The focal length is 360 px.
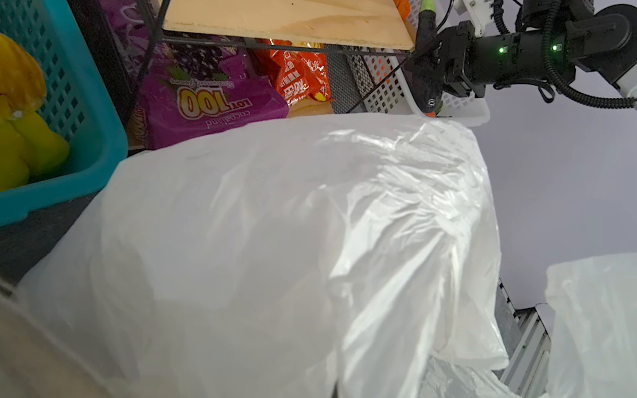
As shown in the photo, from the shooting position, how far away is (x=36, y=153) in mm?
244

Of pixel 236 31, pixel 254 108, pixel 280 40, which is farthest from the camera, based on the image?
pixel 254 108

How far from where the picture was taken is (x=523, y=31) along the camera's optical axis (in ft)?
1.33

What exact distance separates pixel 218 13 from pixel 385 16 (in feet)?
0.71

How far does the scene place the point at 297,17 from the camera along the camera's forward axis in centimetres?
30.4

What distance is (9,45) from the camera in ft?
0.67

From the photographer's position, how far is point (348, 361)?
0.09 m

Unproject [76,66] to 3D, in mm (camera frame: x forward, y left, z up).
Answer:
(255, 161, 83)

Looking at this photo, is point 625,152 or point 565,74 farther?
point 625,152

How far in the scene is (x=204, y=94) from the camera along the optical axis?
1.108 feet

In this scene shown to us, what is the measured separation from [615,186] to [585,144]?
0.08 meters

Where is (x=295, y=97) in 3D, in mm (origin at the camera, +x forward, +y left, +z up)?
(422, 25, 112)

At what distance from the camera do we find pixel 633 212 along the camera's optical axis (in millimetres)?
551

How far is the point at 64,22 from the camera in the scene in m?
0.26

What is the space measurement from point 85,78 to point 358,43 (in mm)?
227

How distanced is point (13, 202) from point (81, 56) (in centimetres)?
10.4

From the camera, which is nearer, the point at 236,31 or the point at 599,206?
the point at 236,31

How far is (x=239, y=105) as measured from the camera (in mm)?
355

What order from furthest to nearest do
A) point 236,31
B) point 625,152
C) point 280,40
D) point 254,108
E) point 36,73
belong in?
point 625,152, point 254,108, point 280,40, point 236,31, point 36,73

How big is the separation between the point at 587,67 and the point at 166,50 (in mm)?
424

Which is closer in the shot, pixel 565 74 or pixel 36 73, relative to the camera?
pixel 36 73

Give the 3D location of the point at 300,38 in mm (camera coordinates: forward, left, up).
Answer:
(299, 14, 126)

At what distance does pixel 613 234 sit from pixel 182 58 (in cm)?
70.5
